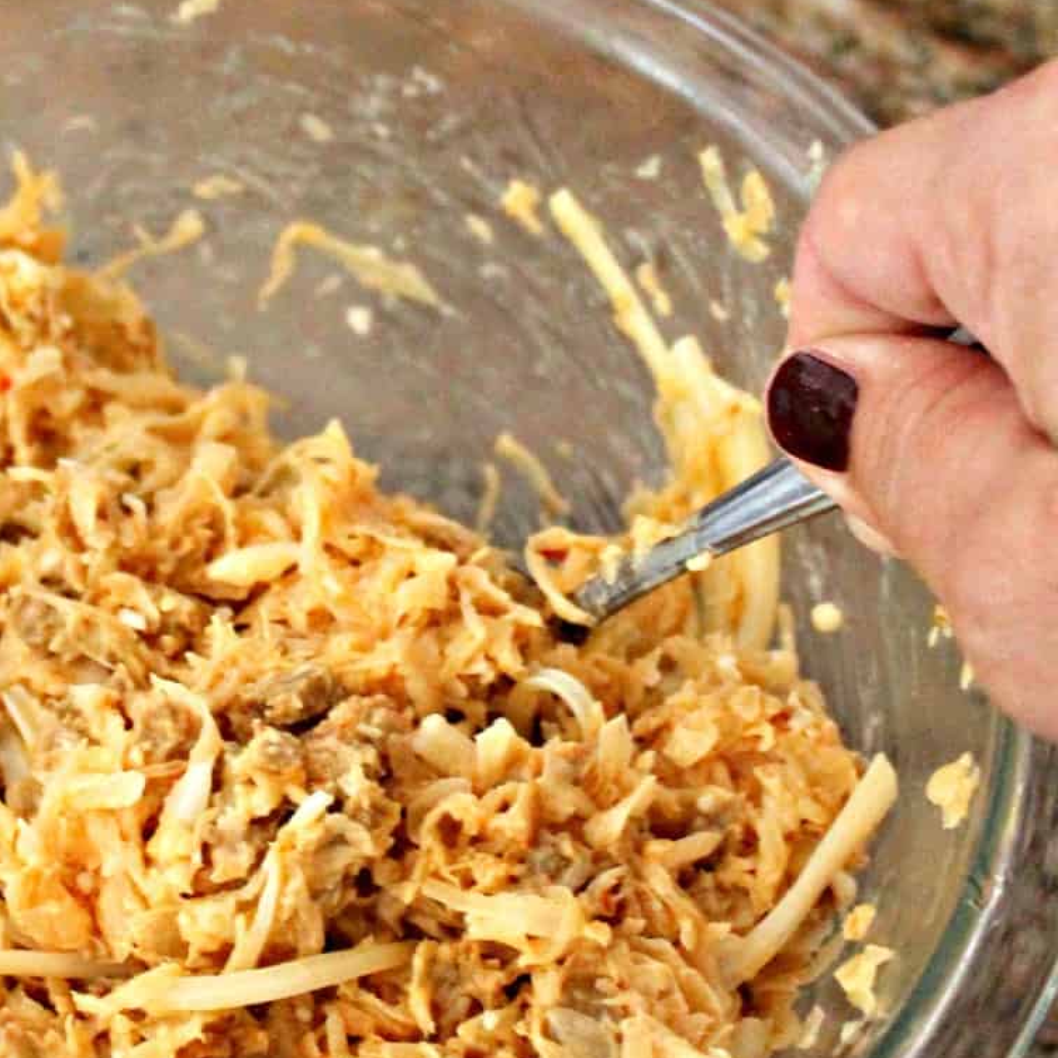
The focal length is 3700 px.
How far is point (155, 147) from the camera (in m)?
0.556
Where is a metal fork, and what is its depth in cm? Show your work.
Position in the image: (709, 536)
Endpoints: (578, 609), (813, 482)
Size in the image = sqrt((813 - 578)^2 + (609 - 482)^2) = 267 px
Physical size: about 3.5 cm
Distance from the camera = focal length * physical size / size in the image = 3700 * 3.5 / 267 = 48.5 cm
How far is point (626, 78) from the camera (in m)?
0.526
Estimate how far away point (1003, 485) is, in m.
0.409
